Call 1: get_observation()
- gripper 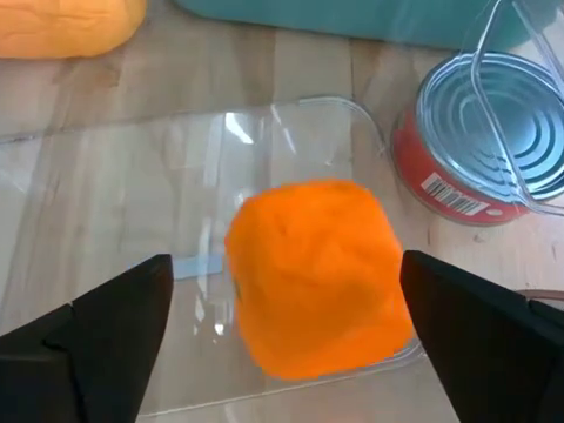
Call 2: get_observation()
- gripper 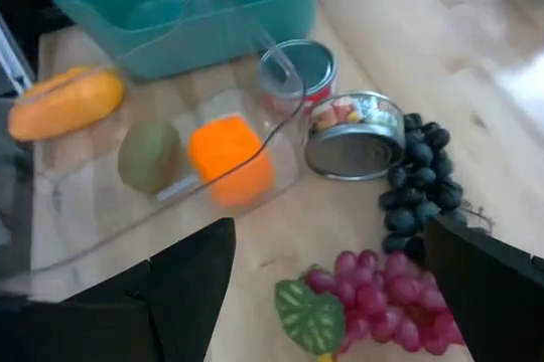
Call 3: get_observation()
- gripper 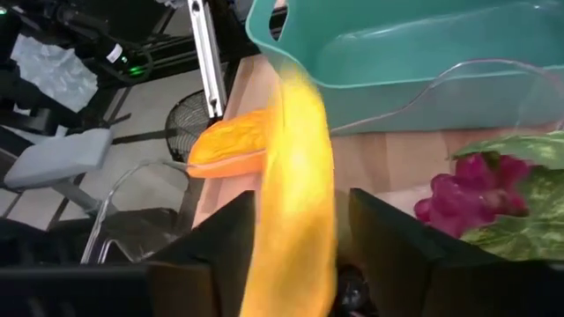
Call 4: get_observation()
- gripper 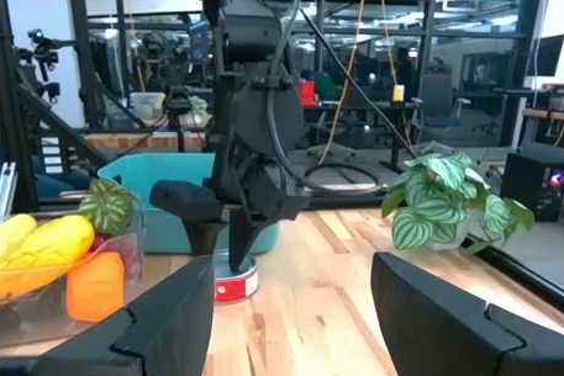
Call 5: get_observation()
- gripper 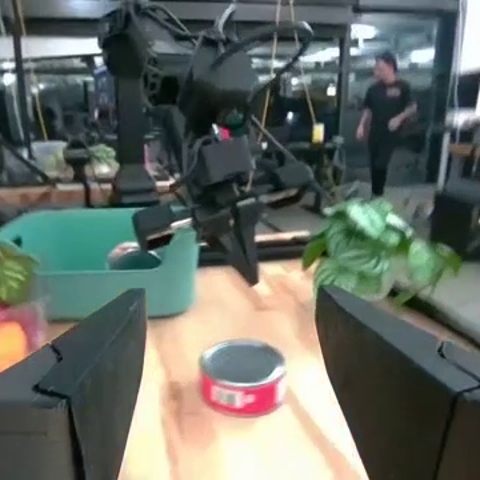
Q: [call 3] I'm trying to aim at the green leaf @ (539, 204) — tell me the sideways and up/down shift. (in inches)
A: 2.6 inches to the right / 0.5 inches up
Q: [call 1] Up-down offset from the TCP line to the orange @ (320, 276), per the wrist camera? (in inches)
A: 0.4 inches down
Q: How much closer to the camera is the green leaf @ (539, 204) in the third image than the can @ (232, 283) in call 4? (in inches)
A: 15.0 inches
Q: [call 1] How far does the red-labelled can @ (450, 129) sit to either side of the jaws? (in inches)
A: 3.3 inches to the right
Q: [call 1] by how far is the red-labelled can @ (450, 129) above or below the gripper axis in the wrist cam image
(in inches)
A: 1.0 inches up
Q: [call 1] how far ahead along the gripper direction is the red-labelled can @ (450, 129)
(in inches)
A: Around 3.8 inches
